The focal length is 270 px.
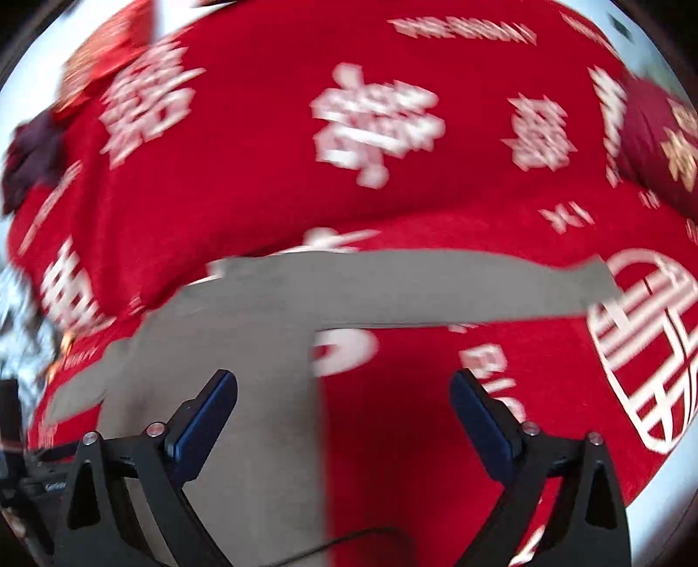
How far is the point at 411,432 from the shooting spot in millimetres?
189

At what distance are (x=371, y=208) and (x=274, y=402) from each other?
1.011 feet

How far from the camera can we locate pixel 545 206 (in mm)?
354

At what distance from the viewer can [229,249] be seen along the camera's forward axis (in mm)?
422

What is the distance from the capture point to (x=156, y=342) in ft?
1.189

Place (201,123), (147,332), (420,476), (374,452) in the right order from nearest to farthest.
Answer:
(420,476)
(374,452)
(201,123)
(147,332)

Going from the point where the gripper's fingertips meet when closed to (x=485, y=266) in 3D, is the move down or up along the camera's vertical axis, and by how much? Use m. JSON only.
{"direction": "up", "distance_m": 0.075}

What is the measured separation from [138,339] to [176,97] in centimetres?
44.1

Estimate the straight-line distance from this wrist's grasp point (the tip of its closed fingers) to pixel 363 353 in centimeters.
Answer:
12.8

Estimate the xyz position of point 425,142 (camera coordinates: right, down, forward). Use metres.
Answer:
(0.126, -0.234, 0.339)

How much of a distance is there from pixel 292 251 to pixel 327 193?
119mm

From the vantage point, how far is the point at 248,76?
0.965 ft

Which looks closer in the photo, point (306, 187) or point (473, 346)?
point (473, 346)

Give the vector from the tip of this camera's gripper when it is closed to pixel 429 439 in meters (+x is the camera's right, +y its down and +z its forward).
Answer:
(0.066, 0.073, 0.051)

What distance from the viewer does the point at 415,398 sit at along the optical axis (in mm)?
208

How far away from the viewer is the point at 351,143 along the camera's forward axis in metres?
0.338

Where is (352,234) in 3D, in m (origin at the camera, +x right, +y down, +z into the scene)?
(0.018, -0.106, 0.433)

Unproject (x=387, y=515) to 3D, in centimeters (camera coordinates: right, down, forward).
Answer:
(3.4, 16.0, 14.8)

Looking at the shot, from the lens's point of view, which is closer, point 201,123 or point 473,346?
point 473,346

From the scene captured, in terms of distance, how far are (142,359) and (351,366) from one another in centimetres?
34.5

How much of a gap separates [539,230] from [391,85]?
31.8cm

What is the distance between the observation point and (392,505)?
15.3cm

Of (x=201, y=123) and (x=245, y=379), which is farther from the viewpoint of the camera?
(x=201, y=123)

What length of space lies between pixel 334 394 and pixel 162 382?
0.248 metres

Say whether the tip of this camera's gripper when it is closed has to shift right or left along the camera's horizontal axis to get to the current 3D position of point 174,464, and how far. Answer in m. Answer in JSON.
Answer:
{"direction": "left", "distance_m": 0.049}

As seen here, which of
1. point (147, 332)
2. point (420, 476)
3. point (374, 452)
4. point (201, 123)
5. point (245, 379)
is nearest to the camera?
point (420, 476)

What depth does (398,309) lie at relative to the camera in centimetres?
28.1
